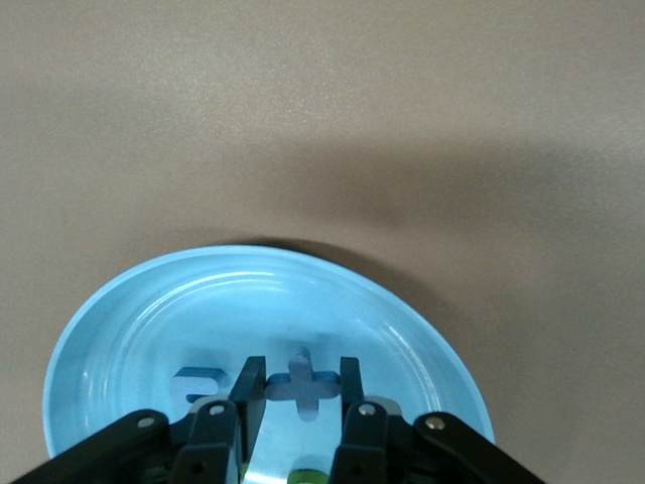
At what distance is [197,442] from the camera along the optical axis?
0.097m

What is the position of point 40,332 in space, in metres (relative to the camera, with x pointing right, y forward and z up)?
(-0.144, 0.196, -0.044)

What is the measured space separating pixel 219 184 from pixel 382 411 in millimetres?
110

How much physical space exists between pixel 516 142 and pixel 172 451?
155 mm

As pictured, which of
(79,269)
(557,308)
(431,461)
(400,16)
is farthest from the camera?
(79,269)

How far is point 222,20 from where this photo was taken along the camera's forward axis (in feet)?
0.488

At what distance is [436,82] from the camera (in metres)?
0.146

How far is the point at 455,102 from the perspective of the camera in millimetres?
147

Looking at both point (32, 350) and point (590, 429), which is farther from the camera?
point (32, 350)

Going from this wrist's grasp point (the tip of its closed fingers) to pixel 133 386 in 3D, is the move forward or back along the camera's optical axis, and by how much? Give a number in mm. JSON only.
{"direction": "forward", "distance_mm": 26}

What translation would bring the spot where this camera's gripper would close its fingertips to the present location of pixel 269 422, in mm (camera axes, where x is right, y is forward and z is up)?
(-17, 25, -24)

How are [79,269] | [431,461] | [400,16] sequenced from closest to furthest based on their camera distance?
[431,461] → [400,16] → [79,269]

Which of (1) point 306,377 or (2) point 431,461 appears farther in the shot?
(1) point 306,377

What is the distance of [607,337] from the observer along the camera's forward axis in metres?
0.163

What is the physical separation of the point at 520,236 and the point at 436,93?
66mm

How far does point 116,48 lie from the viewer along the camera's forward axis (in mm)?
156

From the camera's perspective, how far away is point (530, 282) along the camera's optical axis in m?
0.161

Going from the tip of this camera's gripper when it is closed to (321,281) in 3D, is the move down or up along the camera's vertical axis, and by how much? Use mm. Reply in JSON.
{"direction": "up", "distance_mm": 48}

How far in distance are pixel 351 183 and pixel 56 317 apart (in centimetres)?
16.0

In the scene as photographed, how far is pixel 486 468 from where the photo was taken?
0.091 m

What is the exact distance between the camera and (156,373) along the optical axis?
189 mm

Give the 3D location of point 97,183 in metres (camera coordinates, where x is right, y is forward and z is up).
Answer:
(-0.101, 0.172, 0.028)

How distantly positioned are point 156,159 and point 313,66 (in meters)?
0.077

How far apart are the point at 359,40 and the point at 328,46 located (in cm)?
1.2

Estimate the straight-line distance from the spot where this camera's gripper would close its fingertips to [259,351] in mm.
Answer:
29

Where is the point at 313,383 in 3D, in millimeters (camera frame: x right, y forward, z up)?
(-4, 149, -52)
